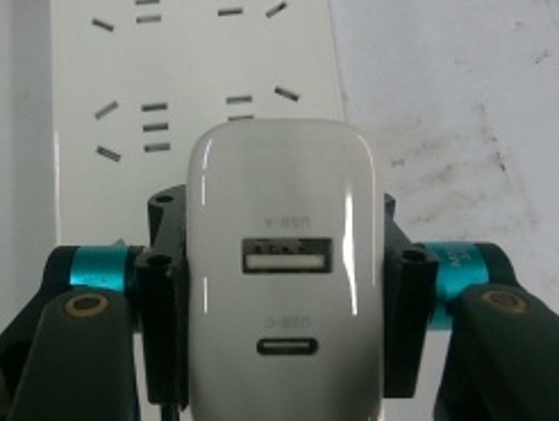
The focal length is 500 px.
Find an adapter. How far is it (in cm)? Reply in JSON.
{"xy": [285, 215], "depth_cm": 8.8}
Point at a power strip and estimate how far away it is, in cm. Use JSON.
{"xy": [185, 55], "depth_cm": 14.9}
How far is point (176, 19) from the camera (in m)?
0.151
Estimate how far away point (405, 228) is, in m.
0.169
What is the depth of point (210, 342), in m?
0.087
